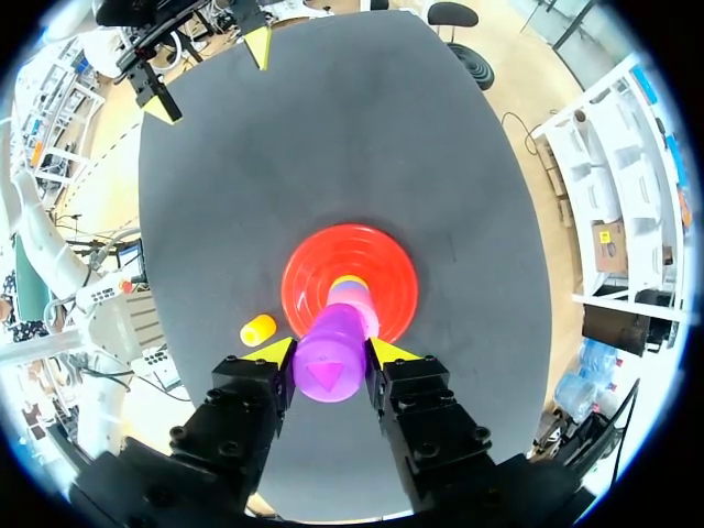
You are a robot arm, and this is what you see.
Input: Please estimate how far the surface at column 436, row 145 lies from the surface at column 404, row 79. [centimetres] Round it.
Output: About 14 centimeters
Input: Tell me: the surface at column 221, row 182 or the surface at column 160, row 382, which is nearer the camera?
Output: The surface at column 221, row 182
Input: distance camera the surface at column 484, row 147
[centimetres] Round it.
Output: About 28 centimeters
